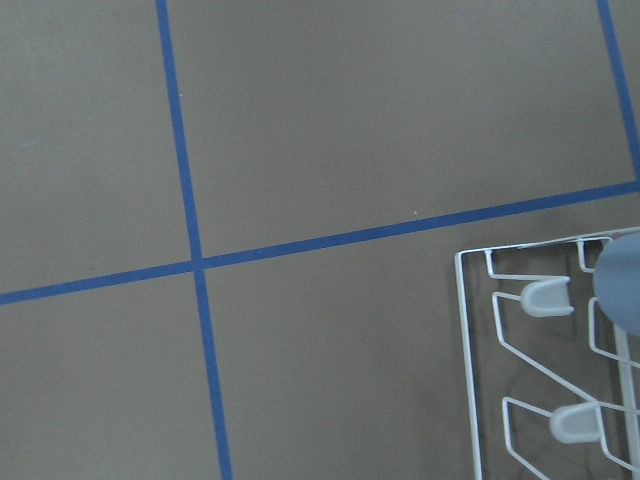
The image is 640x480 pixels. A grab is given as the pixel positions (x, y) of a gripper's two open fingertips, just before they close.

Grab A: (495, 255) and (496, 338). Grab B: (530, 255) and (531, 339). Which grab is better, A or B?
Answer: B

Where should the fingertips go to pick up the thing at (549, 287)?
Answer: [[542, 263], [547, 326]]

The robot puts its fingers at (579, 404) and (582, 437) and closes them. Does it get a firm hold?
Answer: No

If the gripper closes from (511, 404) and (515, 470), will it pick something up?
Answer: No

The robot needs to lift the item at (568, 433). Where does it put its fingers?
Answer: [[573, 459], [575, 383]]

